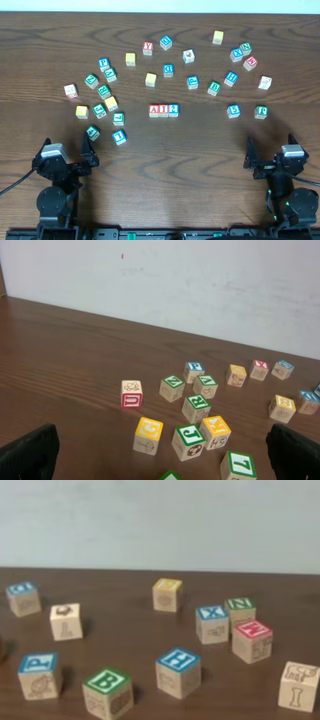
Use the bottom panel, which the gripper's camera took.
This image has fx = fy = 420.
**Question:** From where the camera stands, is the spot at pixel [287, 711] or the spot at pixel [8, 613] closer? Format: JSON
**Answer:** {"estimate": "spot at pixel [287, 711]"}

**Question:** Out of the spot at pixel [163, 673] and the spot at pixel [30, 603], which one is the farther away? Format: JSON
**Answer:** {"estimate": "spot at pixel [30, 603]"}

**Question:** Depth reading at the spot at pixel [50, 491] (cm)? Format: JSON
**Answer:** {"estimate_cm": 61.2}

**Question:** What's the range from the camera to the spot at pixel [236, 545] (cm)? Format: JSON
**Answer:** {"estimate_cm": 59.9}

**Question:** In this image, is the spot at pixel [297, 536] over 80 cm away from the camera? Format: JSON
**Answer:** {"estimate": false}

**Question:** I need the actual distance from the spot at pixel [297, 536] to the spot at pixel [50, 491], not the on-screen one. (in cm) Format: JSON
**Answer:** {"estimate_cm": 35.3}

